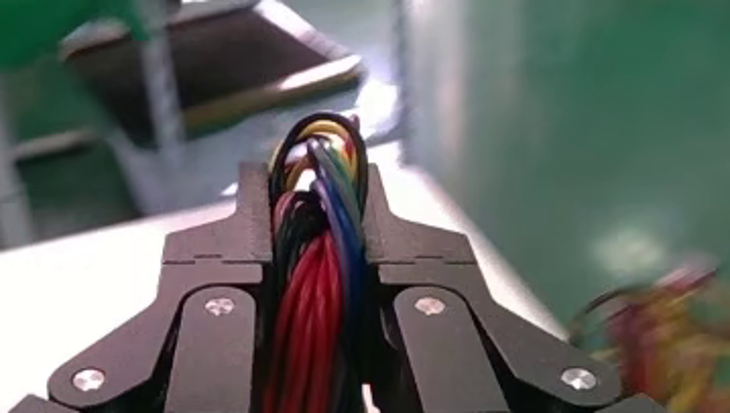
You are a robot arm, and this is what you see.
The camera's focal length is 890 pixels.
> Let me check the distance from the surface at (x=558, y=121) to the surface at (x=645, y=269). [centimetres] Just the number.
66.1
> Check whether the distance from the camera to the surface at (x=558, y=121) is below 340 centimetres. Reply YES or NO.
YES
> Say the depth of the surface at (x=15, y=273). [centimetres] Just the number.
97.5
